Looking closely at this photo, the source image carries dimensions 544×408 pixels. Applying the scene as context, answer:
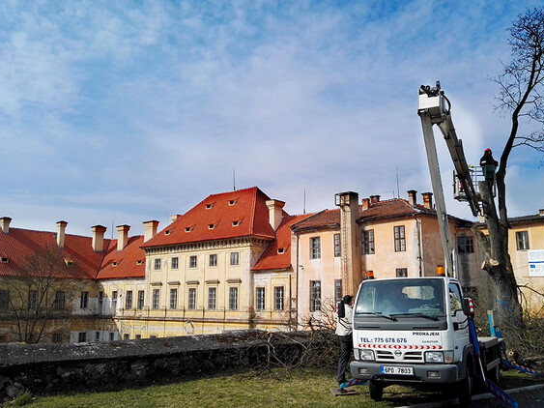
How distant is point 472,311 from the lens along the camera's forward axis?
30.0 ft

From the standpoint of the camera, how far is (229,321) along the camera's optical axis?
43145 mm

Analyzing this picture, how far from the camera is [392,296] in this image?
9.16m

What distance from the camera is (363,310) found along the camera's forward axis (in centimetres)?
925

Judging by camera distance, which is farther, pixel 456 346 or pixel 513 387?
pixel 513 387

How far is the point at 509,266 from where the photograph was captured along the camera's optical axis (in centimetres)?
1719

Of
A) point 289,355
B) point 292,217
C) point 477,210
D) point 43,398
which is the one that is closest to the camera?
point 43,398

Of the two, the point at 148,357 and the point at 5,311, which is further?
the point at 5,311

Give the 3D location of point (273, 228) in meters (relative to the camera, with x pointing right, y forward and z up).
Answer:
(0.18, 45.69, -2.24)

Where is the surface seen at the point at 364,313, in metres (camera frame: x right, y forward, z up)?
(1.69, 9.17, -2.00)

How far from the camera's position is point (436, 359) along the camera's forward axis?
8.25 metres

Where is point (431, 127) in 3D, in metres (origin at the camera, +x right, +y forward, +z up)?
(3.99, 12.60, 1.92)

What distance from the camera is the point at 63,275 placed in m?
52.7

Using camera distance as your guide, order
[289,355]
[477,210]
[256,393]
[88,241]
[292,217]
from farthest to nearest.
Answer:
1. [88,241]
2. [292,217]
3. [477,210]
4. [289,355]
5. [256,393]

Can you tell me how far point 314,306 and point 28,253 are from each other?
103 ft

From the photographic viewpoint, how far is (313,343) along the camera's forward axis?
12.4 metres

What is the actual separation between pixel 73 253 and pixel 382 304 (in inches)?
2130

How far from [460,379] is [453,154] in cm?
849

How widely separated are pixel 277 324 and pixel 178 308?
12.0m

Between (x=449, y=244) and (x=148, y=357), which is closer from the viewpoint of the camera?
(x=148, y=357)

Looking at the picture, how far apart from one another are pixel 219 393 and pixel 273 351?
114 inches

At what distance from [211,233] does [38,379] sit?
38.8 meters

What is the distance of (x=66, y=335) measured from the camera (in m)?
51.2
